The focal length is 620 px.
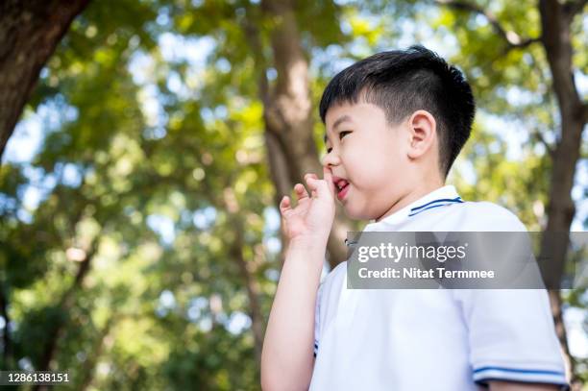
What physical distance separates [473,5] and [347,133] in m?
5.49

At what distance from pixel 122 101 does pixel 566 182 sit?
22.6 ft

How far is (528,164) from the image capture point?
11.4 m

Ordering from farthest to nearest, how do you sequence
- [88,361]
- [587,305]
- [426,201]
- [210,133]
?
[88,361] > [210,133] > [587,305] > [426,201]

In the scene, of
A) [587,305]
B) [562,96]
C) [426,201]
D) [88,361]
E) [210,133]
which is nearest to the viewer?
[426,201]

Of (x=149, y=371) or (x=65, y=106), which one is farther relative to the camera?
(x=149, y=371)

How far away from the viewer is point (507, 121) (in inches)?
436

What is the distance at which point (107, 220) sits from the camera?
37.6 feet

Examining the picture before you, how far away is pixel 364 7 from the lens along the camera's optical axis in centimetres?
718

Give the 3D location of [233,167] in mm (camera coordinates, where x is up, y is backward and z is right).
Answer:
(525, -11766, -1131)

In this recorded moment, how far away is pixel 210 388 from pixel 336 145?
40.0ft

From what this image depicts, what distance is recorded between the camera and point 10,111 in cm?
262

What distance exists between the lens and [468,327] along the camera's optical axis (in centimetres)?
110

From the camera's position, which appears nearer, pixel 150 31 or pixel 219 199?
pixel 150 31

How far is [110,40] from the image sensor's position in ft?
19.5

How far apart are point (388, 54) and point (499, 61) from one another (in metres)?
5.66

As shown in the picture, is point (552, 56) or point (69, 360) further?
point (69, 360)

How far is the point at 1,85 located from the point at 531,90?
897 centimetres

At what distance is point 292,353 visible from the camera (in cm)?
139

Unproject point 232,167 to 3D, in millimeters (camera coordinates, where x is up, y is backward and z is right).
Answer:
(526, -11789, -1151)

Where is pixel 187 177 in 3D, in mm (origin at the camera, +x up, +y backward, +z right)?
(352, -12039, -2046)

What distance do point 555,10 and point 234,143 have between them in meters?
6.56

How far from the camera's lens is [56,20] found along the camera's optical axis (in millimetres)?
2713
